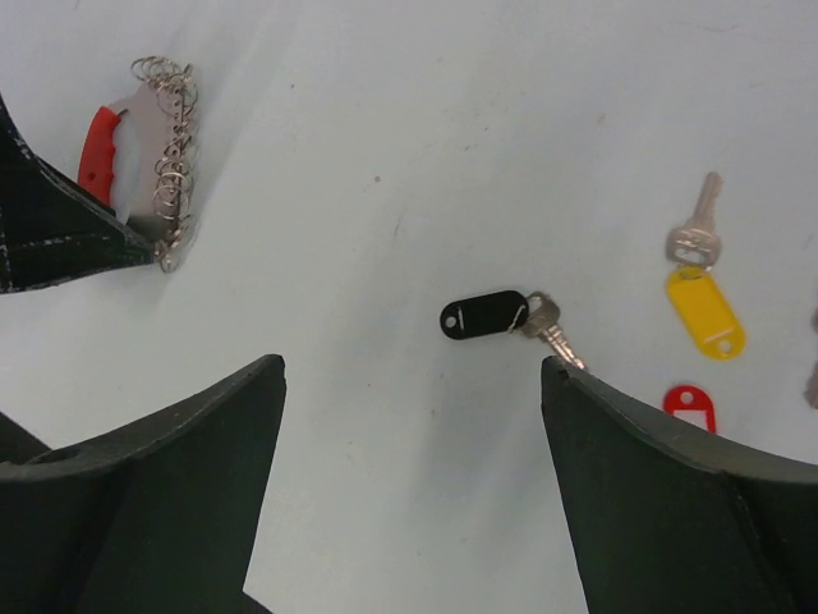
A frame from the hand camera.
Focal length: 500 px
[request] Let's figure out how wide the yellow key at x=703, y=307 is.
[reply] Maybe 2.2 cm.
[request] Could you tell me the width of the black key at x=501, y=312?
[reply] About 2.2 cm across.
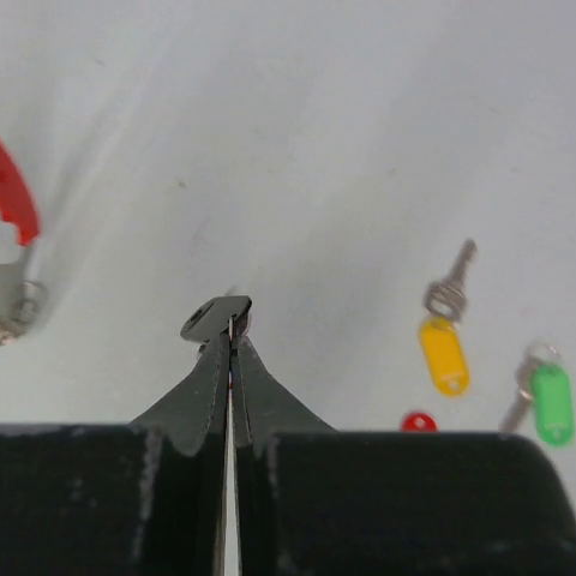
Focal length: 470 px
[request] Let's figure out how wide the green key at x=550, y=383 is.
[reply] Maybe 2.2 cm.
